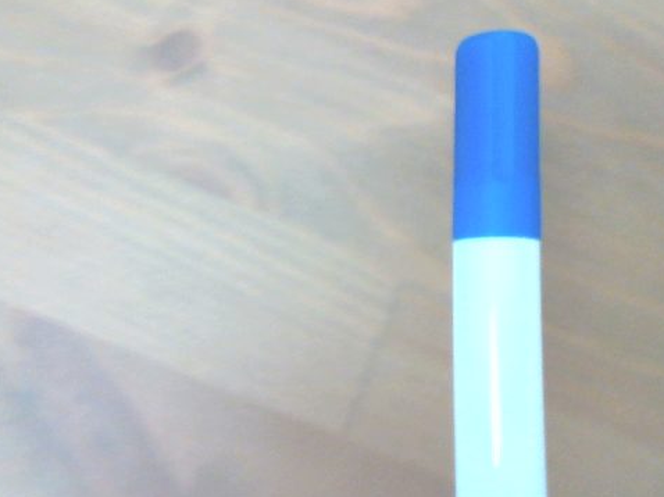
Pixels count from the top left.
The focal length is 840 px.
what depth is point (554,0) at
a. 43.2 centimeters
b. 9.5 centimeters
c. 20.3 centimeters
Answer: c.
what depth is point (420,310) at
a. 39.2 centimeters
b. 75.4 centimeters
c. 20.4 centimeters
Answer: c.
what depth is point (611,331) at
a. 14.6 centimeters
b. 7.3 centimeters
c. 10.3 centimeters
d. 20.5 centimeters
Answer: d.
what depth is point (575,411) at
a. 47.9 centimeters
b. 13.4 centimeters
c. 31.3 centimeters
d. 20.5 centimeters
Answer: d.
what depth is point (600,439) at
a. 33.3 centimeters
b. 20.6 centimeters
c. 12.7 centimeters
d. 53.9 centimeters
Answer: b.
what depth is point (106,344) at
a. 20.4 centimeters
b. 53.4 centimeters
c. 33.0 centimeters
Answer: a.
